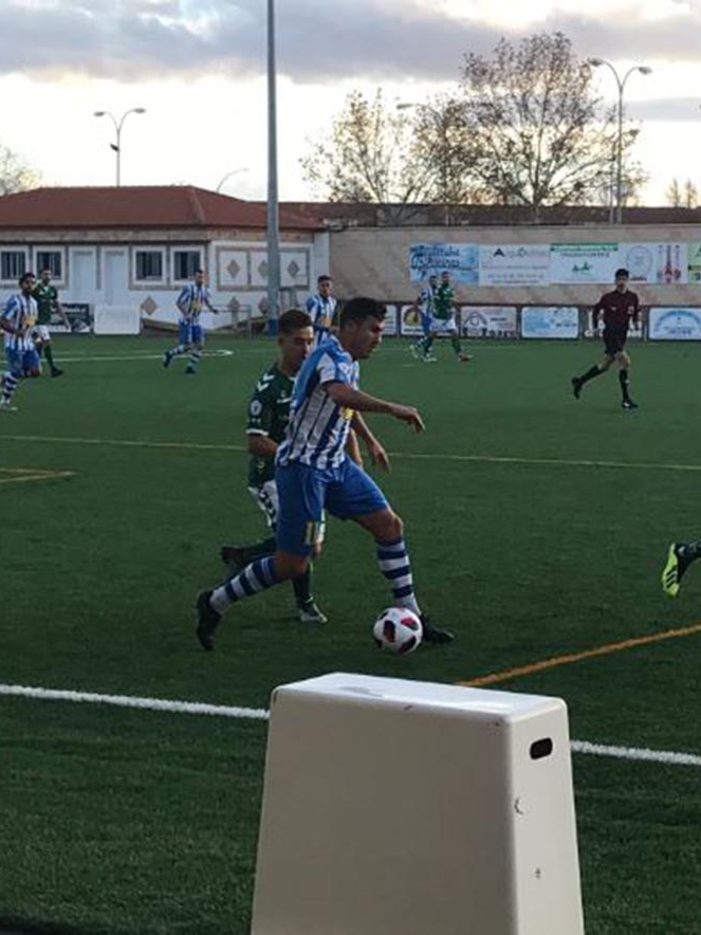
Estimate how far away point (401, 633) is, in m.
10.16
